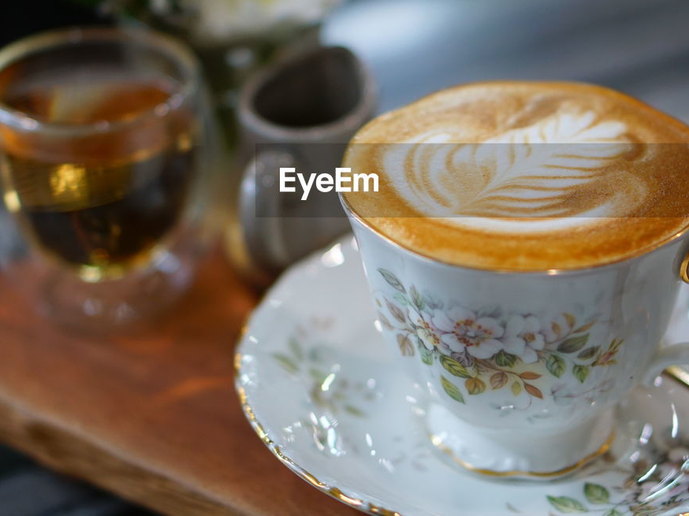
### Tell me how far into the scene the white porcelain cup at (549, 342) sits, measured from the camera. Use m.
0.330

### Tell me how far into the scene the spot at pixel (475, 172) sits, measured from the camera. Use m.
0.349

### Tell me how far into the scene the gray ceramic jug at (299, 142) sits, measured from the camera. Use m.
0.414

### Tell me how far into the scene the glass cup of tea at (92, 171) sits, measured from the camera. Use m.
0.411

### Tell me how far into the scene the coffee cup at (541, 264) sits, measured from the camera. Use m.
0.318

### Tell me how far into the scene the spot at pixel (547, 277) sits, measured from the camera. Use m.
0.317

